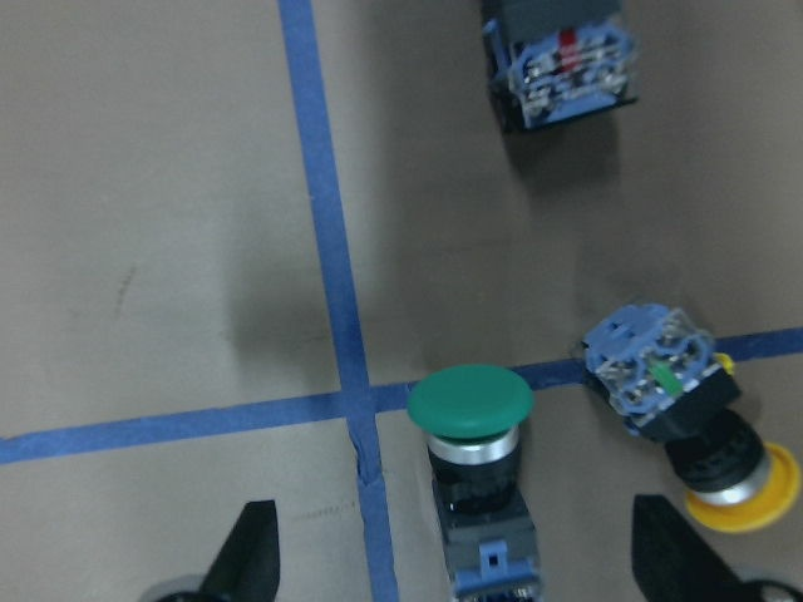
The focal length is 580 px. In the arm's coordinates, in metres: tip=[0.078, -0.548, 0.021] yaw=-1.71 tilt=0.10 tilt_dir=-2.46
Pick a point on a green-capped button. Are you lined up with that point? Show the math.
Green-capped button: pixel (464, 401)
Spot straight below the gripper: (441, 482)
Offset right in the picture ~ 0.008 m
Offset up in the picture ~ 0.024 m
Picture right, in the arm's axes = (cos(yaw), sin(yaw)) = (cos(-1.71), sin(-1.71)) = (-0.139, -0.990)
Picture up, in the arm's axes = (-sin(yaw), cos(yaw)) = (0.990, -0.139)
Move = offset right * picture right + offset up * picture up = 0.008 * (-0.139, -0.990) + 0.024 * (0.990, -0.139) = (0.023, -0.011) m
New position = tip + move = (0.078, -0.548) + (0.023, -0.011) = (0.101, -0.559) m
Length of the move = sqrt(0.023**2 + (-0.011)**2) = 0.025 m
Lined up (within 0.02 m)? 0.025 >= 0.02, so no
